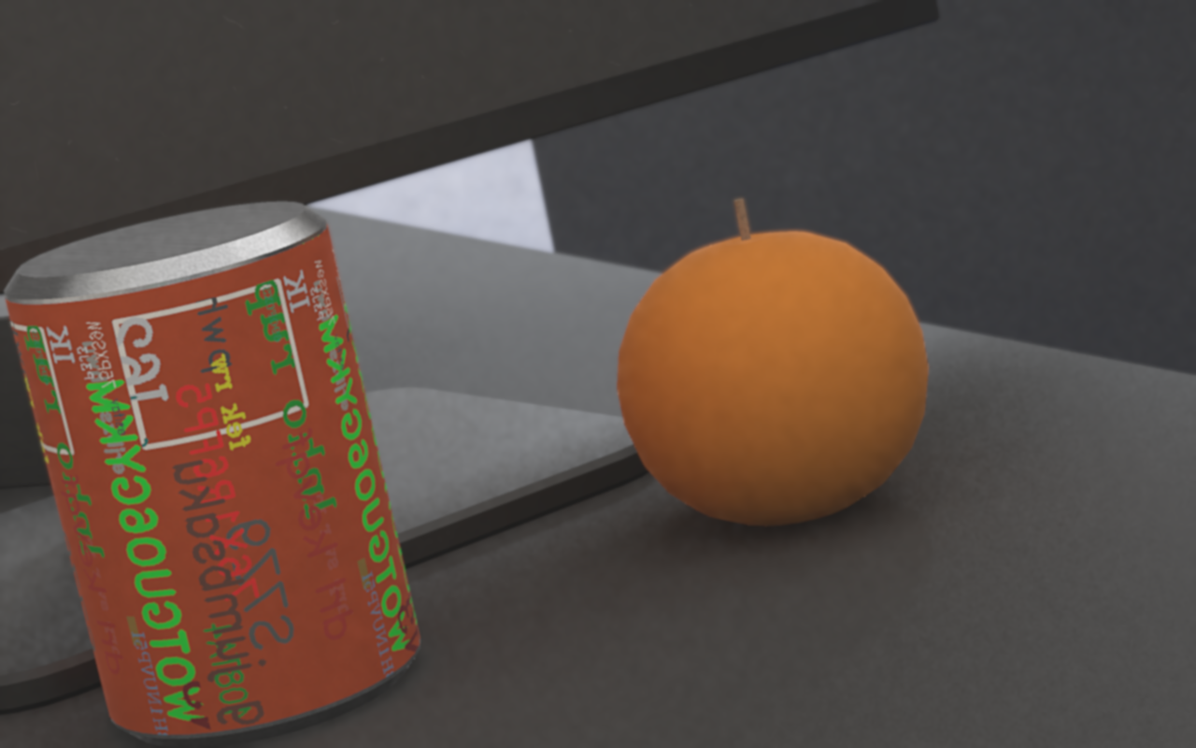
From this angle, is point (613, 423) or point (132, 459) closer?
point (132, 459)

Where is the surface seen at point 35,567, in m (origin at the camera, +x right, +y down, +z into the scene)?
(-0.157, 0.054, 0.751)

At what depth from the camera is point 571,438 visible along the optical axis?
0.77 meters

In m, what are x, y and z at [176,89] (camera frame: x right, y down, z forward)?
(-0.117, -0.079, 0.750)

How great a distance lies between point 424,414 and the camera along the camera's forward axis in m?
0.84

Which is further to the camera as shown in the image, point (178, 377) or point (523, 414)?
point (523, 414)

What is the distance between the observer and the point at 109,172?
2.430 feet

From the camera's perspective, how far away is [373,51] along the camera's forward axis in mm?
785

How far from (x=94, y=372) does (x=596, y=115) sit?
28.4 cm

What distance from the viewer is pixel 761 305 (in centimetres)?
64.9

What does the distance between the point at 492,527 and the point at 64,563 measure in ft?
0.40

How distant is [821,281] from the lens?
0.65 metres

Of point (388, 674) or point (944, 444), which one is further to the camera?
point (944, 444)

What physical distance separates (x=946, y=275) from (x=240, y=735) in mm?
859

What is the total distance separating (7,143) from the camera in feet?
2.37

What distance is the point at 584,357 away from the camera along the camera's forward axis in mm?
921

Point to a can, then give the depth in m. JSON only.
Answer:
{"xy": [216, 473], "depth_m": 0.585}

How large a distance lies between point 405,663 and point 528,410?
207mm
